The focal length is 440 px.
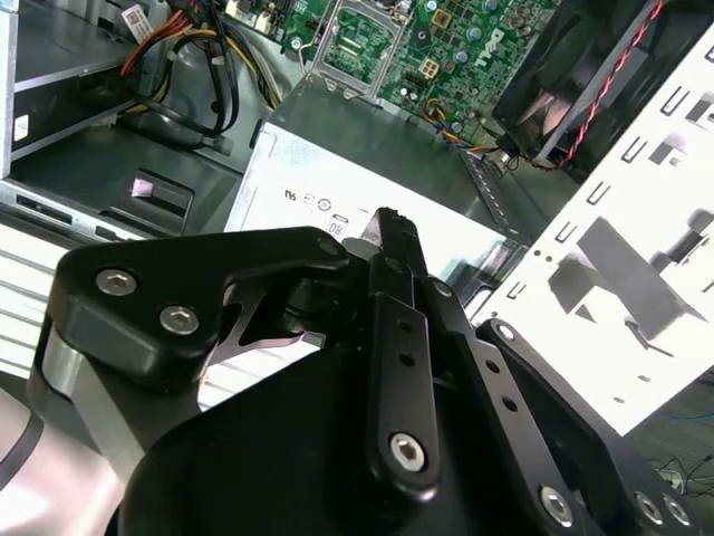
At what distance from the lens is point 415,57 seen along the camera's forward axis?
310 mm

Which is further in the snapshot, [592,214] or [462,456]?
[592,214]

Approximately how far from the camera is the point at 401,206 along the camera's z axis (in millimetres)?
218

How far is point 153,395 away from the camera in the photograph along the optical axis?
7.2 cm

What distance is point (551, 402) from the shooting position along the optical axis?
9.7cm

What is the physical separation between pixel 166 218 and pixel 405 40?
0.201m

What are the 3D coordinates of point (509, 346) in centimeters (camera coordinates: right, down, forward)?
(3.8, 2.0, 10.9)

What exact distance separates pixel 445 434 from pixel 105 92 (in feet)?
0.995

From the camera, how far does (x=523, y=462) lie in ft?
0.222

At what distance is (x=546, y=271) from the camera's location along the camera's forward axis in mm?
217

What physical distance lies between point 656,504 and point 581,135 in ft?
0.501

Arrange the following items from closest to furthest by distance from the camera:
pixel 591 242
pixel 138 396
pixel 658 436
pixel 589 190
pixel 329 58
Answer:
pixel 138 396, pixel 589 190, pixel 329 58, pixel 591 242, pixel 658 436

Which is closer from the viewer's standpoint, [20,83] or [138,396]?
[138,396]

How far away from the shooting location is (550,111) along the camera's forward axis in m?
0.215

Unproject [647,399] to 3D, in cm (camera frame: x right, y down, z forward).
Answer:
(33.9, 15.5, 50.8)

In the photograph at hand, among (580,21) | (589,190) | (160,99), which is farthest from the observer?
(160,99)

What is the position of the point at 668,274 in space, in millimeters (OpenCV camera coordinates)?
(286, 8, 400)

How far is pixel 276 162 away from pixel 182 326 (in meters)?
0.148

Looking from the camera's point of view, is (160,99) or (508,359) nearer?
(508,359)

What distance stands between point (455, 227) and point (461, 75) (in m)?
0.151

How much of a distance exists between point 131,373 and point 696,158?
16.95 inches

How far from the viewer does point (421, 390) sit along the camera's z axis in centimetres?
7.5

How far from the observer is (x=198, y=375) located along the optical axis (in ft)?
0.246
